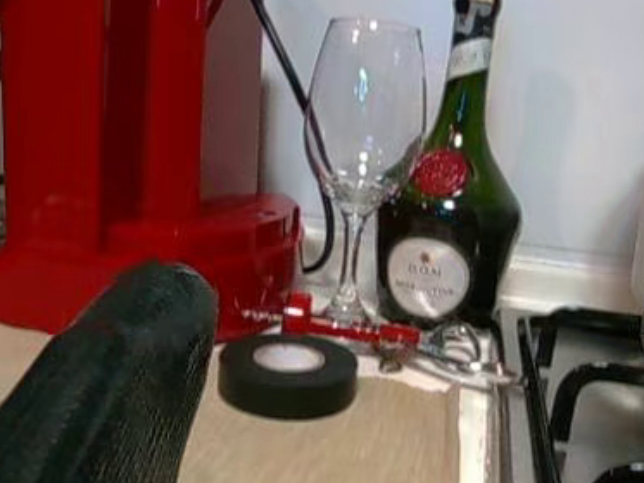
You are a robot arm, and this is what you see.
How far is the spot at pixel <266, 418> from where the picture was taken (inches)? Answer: 12.9 inches
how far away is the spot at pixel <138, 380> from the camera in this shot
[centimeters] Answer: 7.2 centimeters
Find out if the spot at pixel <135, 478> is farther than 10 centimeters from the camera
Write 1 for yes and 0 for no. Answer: 0
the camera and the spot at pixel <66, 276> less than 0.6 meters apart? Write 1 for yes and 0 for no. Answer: 1
